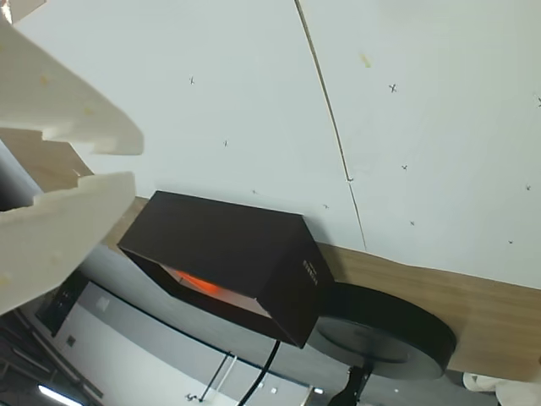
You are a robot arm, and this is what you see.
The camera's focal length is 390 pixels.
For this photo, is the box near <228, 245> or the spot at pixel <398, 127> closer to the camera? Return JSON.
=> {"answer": "spot at pixel <398, 127>"}
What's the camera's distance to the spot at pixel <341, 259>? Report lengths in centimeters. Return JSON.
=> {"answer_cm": 26.3}
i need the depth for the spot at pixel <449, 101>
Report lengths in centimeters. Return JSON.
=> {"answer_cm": 12.8}
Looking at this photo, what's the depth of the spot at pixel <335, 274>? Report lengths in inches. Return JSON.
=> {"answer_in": 11.3}
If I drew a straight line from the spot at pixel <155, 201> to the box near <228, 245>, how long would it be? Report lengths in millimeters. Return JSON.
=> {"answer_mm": 97}
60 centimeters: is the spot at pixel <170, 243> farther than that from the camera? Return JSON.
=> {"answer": false}
